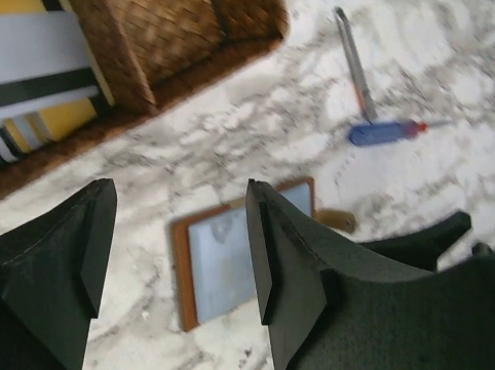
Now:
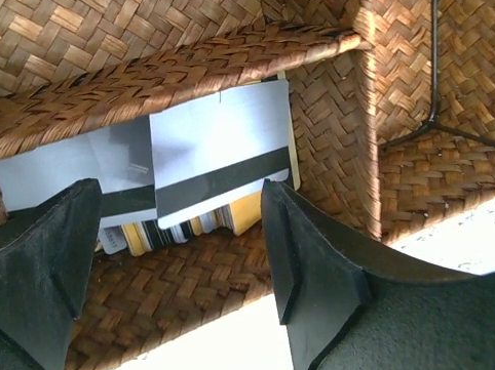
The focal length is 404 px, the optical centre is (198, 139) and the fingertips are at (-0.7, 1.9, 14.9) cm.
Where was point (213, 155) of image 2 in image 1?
[8, 68]
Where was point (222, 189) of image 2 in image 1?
[24, 97]
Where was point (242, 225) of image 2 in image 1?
[59, 132]
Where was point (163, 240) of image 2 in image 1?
out of view
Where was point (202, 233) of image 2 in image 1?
[30, 150]
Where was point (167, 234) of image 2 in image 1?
out of view
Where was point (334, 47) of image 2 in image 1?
out of view
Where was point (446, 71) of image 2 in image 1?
out of view
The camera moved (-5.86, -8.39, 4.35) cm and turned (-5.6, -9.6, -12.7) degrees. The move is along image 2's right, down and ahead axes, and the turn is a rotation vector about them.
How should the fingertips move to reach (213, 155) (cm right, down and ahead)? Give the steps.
Same point in image 1: (8, 68)
Lens distortion: small
Corrected for the turn = (8, 68) rotated by (5.6, 9.6, 12.7) degrees = (104, 0)
Shift in y = 0 - 155 = -155 px
Pixels from centre = 0 - 139 = -139 px
Depth = (focal length * move down - pixels from centre * move ahead) / shift = (404 * (-8.39) - (-139) * 4.35) / (-155) = (-3389.56 - (-604.65)) / (-155) = -2784.91 / (-155) = 18.0 cm
Right of the camera = (x - centre x) * depth / focal length = (213 - 198) * 18.0 / 404 = 0.7 cm
Down from the camera = (y - centre y) * depth / focal length = (155 - 139) * 18.0 / 404 = 0.7 cm
From the fingertips = (right, down, depth) - fingertips = (0.7, 0.7, 18.0) - (-0.7, 1.9, 14.9) = (1.4, -1.2, 3.1) cm
Would closing now pinch that exact spot? no
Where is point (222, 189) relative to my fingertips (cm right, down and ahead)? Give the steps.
Same point in image 1: (24, 97)
Lens distortion: small
Corrected for the turn = (24, 97) rotated by (5.6, 9.6, 12.7) degrees = (114, 31)
Shift in y = 31 - 189 = -158 px
Pixels from centre = 31 - 139 = -108 px
Depth = (focal length * move down - pixels from centre * move ahead) / shift = (404 * (-8.39) - (-108) * 4.35) / (-158) = (-3389.56 - (-469.8)) / (-158) = -2919.76 / (-158) = 18.5 cm
Right of the camera = (x - centre x) * depth / focal length = (222 - 198) * 18.5 / 404 = 1.1 cm
Down from the camera = (y - centre y) * depth / focal length = (189 - 139) * 18.5 / 404 = 2.3 cm
From the fingertips = (right, down, depth) - fingertips = (1.1, 2.3, 18.5) - (-0.7, 1.9, 14.9) = (1.8, 0.4, 3.6) cm
Would closing now pinch that exact spot? no
